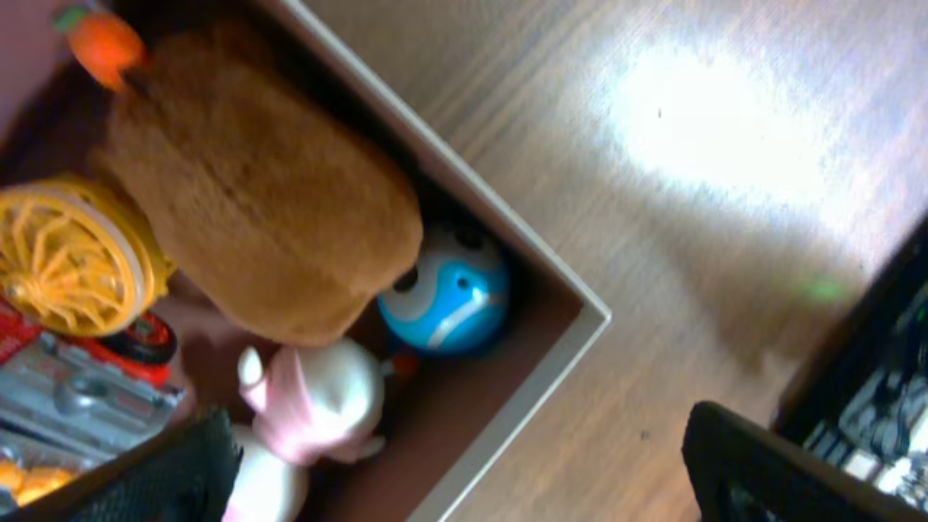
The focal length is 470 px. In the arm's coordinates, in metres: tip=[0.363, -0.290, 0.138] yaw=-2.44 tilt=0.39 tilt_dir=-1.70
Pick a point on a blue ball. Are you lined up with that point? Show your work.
Blue ball: at (442, 305)
Going straight down, the gripper lands at: (390, 295)
Error right in the image ≈ 0.019 m
Error up in the image ≈ -0.002 m
Image right, in the arm's axes = (cos(yaw), sin(yaw)) = (cos(-2.44), sin(-2.44)) = (-0.764, -0.645)
Image up, in the arm's axes = (-sin(yaw), cos(yaw)) = (0.645, -0.764)
Move = error right × image right + error up × image up = 0.019 × (-0.764, -0.645) + (-0.002) × (0.645, -0.764) = (-0.016, -0.011) m
New position = tip + move = (0.363, -0.290) + (-0.016, -0.011) = (0.347, -0.301) m
Length of the move = √((-0.016)² + (-0.011)²) = 0.019 m
Lined up (within 0.02 m)? 0.019 < 0.02, so yes
